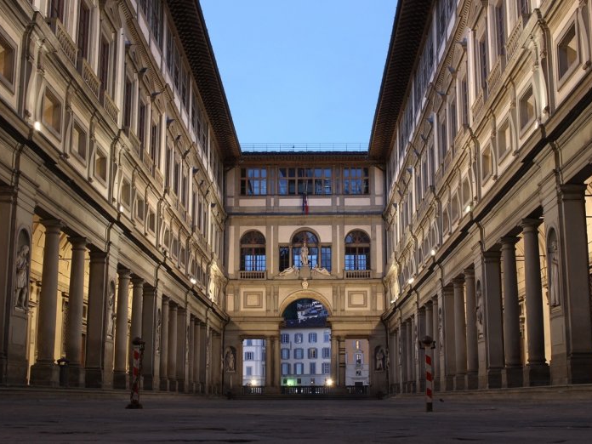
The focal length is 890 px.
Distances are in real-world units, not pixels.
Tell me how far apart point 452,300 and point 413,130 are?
42.5 ft

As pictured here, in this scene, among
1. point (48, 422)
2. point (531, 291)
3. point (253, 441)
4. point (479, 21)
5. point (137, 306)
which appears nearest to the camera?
point (253, 441)

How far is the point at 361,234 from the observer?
226 feet

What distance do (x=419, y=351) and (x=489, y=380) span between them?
18637 millimetres

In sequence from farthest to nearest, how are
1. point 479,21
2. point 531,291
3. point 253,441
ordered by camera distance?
point 479,21
point 531,291
point 253,441

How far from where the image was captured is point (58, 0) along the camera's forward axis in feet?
93.0

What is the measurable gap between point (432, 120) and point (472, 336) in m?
13.2

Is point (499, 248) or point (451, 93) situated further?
point (451, 93)

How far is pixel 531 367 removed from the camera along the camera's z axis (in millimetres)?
27363

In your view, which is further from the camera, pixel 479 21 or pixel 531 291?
pixel 479 21

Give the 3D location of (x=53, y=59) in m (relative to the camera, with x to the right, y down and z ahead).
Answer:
(-7.33, -4.92, 26.79)

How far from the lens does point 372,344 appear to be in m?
67.7

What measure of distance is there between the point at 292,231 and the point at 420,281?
839 inches

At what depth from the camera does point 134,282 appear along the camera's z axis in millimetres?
40560

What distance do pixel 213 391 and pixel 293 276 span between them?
34.8 ft

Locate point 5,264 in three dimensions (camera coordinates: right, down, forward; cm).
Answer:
(-771, 112, 2356)

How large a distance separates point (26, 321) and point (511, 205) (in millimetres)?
15708

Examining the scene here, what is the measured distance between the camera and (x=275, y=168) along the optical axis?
230 feet

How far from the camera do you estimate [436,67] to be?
42.8m

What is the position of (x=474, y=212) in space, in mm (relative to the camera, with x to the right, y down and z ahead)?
(6898, -379, 34286)

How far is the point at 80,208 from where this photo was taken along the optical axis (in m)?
30.5

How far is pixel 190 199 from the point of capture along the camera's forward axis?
52993mm

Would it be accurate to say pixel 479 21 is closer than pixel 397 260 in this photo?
Yes
